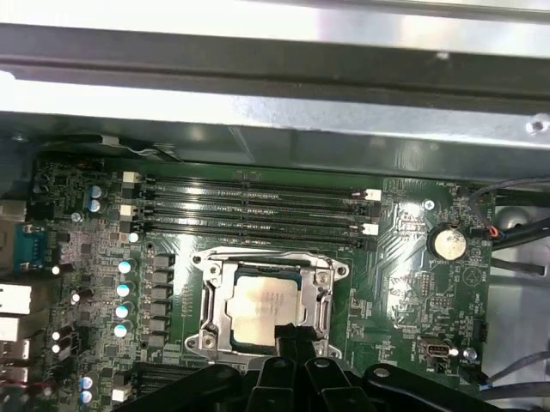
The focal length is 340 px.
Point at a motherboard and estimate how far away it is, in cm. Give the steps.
Position in the image: (173, 265)
Edges: (15, 282), (487, 282)
Span in pixels = 487 − 15 = 472 px
Actual span ≈ 29.4 cm
Depth = focal length × actual span / span in pixels = 340 × 29.4 / 472 = 21.2 cm
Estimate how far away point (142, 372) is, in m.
0.220
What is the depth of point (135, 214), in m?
0.208
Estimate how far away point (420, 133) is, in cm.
7.2
